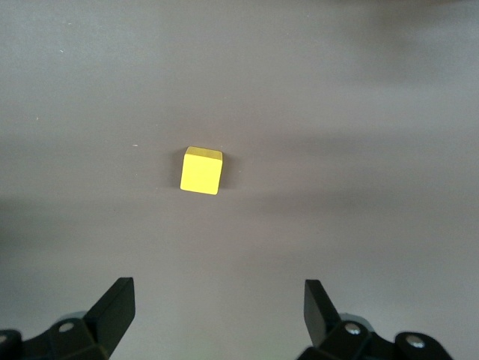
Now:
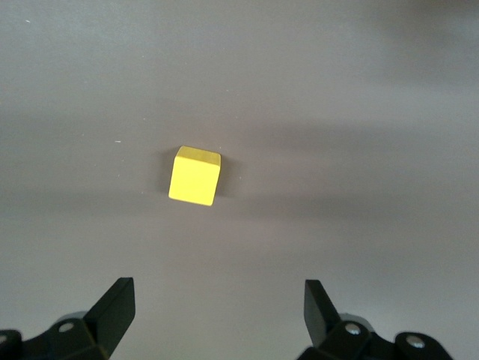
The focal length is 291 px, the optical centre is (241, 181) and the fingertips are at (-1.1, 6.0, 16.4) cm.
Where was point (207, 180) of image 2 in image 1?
[211, 173]
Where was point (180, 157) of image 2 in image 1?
[188, 154]
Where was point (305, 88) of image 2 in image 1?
[292, 93]
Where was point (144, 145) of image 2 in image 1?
[158, 147]
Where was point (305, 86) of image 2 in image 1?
[292, 91]
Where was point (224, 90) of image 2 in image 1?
[222, 98]
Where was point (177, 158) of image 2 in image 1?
[186, 155]
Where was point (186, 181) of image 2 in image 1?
[194, 174]
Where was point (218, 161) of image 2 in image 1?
[221, 157]
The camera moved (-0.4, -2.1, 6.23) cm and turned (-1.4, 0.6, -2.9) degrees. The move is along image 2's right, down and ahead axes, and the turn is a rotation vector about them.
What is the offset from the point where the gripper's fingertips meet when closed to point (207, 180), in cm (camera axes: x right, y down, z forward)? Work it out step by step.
Match in image 1: (211, 173)
Lens distortion: small
With the camera's turn undone = (211, 173) rotated by (1.4, -0.6, 2.9) degrees = (209, 164)
Parallax in y = 164 − 180 = -16 px
Pixels from centre = 164 − 181 = -17 px
Depth = (focal length × move down − pixels from centre × move ahead) / parallax = (291 × (-2.1) − (-17) × 6.23) / (-16) = (-611.1 − (-105.91)) / (-16) = -505.19 / (-16) = 31.6 cm
Right of the camera = (x − centre x) × depth / focal length = (207 − 241) × 31.6 / 291 = -3.7 cm
Down from the camera = (y − centre y) × depth / focal length = (180 − 181) × 31.6 / 291 = -0.1 cm
Offset = (right, down, depth) − fingertips = (-3.7, -0.1, 31.6) − (-1.1, 6.0, 16.4) = (-2.6, -6.1, 15.2) cm
Between the fingers? no
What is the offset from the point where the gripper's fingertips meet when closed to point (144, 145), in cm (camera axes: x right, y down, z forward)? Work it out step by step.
Match in image 1: (158, 147)
Lens distortion: small
With the camera's turn undone = (158, 147) rotated by (1.4, -0.6, 2.9) degrees = (156, 135)
Parallax in x = 156 − 144 = 12 px
Pixels from centre = 156 − 241 = -85 px
Depth = (focal length × move right − pixels from centre × move ahead) / parallax = (291 × (-0.4) − (-85) × 6.23) / 12 = (-116.4 − (-529.55)) / 12 = 413.15 / 12 = 34.4 cm
Right of the camera = (x − centre x) × depth / focal length = (144 − 241) × 34.4 / 291 = -11.5 cm
Down from the camera = (y − centre y) × depth / focal length = (145 − 181) × 34.4 / 291 = -4.3 cm
Offset = (right, down, depth) − fingertips = (-11.5, -4.3, 34.4) − (-1.1, 6.0, 16.4) = (-10.4, -10.3, 18.0) cm
Between the fingers? no
